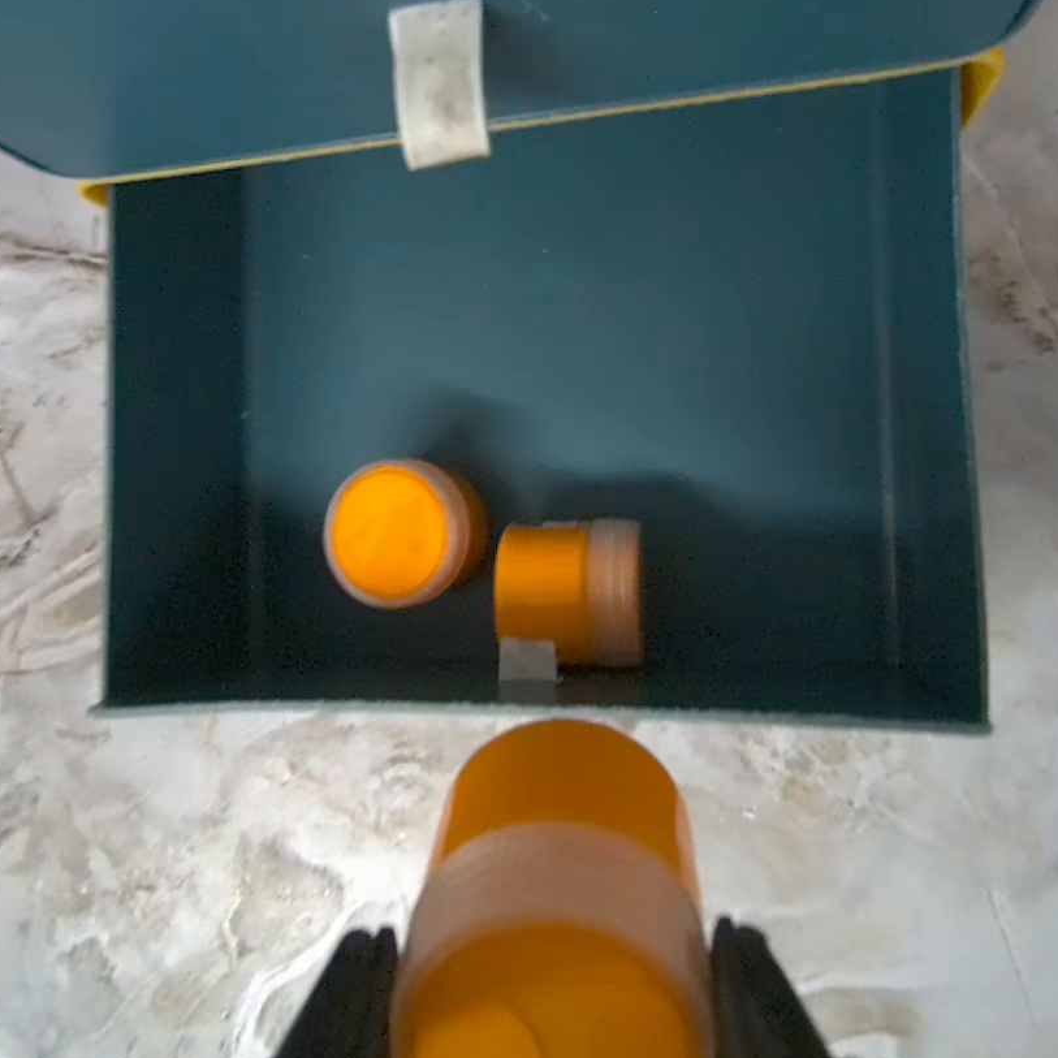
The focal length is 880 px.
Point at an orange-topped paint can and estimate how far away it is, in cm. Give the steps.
Location: (552, 993)
Endpoints: (405, 949), (704, 949)
Span in pixels = 704 - 405 = 299 px
Real span ≈ 2.8 cm
Distance = focal length · real span / span in pixels = 880 · 2.8 / 299 = 8.2 cm
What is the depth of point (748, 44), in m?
0.146
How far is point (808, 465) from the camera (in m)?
0.228
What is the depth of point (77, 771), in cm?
26.1
